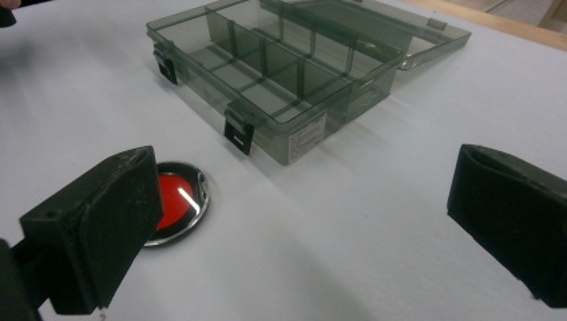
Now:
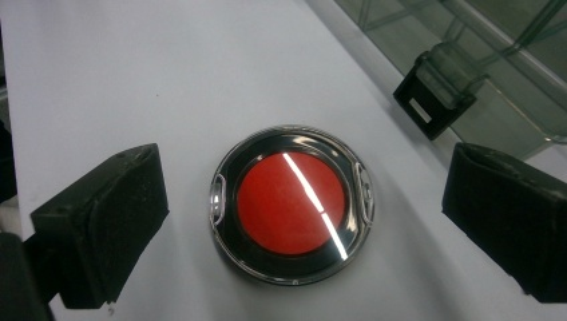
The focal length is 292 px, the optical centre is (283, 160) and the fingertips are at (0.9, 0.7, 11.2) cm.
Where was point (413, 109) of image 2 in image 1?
[235, 140]
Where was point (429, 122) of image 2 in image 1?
[243, 145]
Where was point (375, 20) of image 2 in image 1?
[217, 98]
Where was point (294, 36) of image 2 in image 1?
[169, 115]
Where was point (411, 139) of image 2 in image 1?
[238, 158]
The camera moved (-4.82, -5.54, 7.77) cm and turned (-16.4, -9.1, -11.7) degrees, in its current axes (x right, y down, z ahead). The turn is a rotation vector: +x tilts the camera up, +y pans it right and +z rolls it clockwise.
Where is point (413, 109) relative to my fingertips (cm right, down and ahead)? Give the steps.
Same point in image 1: (235, 140)
Lens distortion: small
Without the rotation = (235, 140) rotated by (16.4, 9.1, 11.7) degrees = (294, 48)
Disparity in x = 294 - 413 = -119 px
Pixels from centre = 294 - 283 = 11 px
Depth = (focal length * move right - pixels from centre * move ahead) / disparity = (292 * (-4.82) - 11 * 7.77) / (-119) = (-1407.44 - 85.47) / (-119) = -1492.91 / (-119) = 12.5 cm
Right of the camera = (x - centre x) * depth / focal length = (413 - 283) * 12.5 / 292 = 5.6 cm
Down from the camera = (y - centre y) * depth / focal length = (109 - 160) * 12.5 / 292 = -2.2 cm
Offset = (right, down, depth) - fingertips = (5.6, -2.2, 12.5) - (0.9, 0.7, 11.2) = (4.7, -2.9, 1.3) cm
Between the fingers? no
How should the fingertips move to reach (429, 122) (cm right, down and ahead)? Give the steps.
Same point in image 1: (243, 145)
Lens distortion: small
Without the rotation = (243, 145) rotated by (16.4, 9.1, 11.7) degrees = (302, 55)
Disparity in x = 302 - 429 = -127 px
Pixels from centre = 302 - 283 = 19 px
Depth = (focal length * move right - pixels from centre * move ahead) / disparity = (292 * (-4.82) - 19 * 7.77) / (-127) = (-1407.44 - 147.63) / (-127) = -1555.07 / (-127) = 12.2 cm
Right of the camera = (x - centre x) * depth / focal length = (429 - 283) * 12.2 / 292 = 6.1 cm
Down from the camera = (y - centre y) * depth / focal length = (122 - 160) * 12.2 / 292 = -1.6 cm
Offset = (right, down, depth) - fingertips = (6.1, -1.6, 12.2) - (0.9, 0.7, 11.2) = (5.2, -2.3, 1.0) cm
Between the fingers? no
